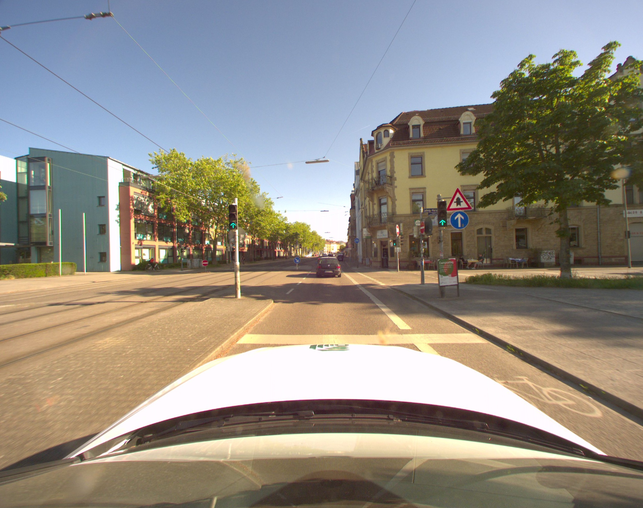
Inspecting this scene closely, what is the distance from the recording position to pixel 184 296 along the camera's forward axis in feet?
30.2

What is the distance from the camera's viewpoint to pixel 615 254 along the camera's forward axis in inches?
805

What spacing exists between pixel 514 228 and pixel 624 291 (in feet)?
53.1

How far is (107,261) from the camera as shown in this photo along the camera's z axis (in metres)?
27.8

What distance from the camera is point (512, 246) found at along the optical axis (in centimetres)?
2156

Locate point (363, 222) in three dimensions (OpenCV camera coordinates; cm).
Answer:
(530, -425, 3438)

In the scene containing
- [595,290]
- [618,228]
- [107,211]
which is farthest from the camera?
[107,211]

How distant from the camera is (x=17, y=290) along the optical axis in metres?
13.9

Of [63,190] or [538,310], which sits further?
[63,190]

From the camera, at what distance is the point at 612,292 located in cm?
724

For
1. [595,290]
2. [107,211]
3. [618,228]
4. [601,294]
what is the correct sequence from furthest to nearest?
[107,211]
[618,228]
[595,290]
[601,294]

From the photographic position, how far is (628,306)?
5.56m

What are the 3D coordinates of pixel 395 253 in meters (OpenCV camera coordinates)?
(6.57, 0.05, 22.73)

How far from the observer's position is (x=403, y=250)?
2266cm

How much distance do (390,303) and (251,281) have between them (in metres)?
9.17

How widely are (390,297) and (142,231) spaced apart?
37.2m

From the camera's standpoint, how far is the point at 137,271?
28.3 metres

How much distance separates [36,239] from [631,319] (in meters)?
46.0

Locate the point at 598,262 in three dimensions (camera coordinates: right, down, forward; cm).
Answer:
(2342, 84, 2066)

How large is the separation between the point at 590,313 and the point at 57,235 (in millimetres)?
43917

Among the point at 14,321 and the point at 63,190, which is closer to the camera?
the point at 14,321

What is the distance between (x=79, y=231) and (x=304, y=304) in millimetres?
35115

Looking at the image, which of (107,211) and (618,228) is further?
(107,211)
